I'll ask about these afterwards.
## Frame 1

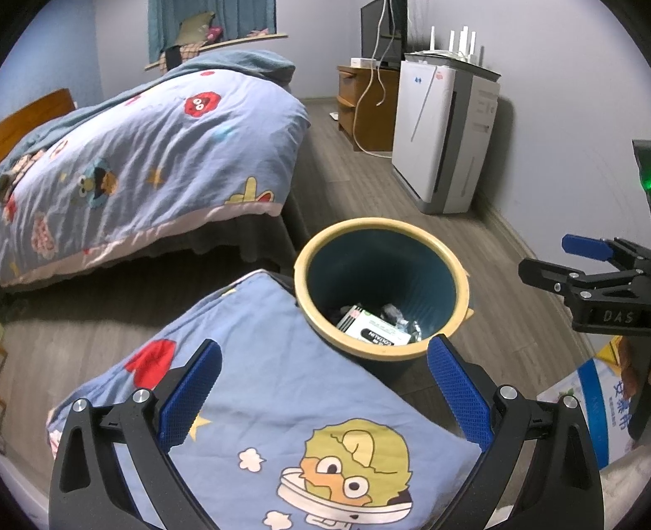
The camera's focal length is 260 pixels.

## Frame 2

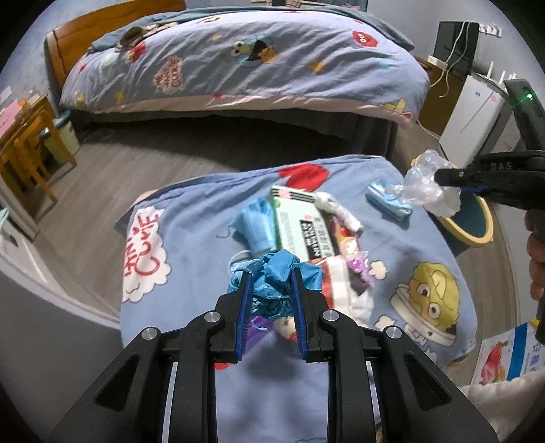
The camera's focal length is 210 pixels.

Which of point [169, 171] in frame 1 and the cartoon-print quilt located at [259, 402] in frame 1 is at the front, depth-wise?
cartoon-print quilt located at [259, 402] in frame 1
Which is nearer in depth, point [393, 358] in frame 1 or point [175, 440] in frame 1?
point [175, 440] in frame 1
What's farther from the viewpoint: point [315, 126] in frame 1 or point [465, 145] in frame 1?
point [315, 126] in frame 1
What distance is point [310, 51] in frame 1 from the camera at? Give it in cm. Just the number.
206.4
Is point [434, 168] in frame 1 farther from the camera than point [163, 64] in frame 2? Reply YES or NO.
YES
